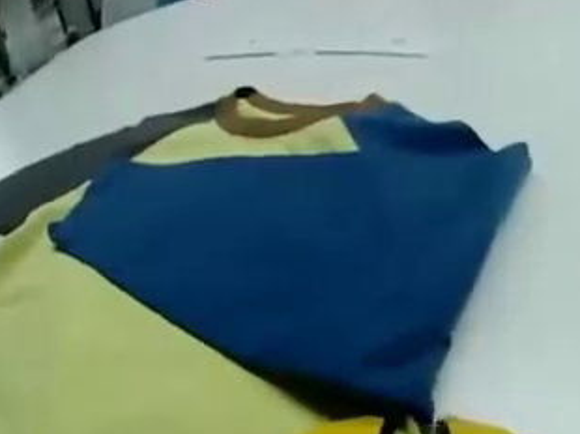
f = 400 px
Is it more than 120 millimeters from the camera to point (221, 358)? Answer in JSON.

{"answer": true}

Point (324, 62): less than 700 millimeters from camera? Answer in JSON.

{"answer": true}

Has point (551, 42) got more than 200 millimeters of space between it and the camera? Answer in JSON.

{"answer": true}

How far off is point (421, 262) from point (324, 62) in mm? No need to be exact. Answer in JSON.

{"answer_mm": 269}

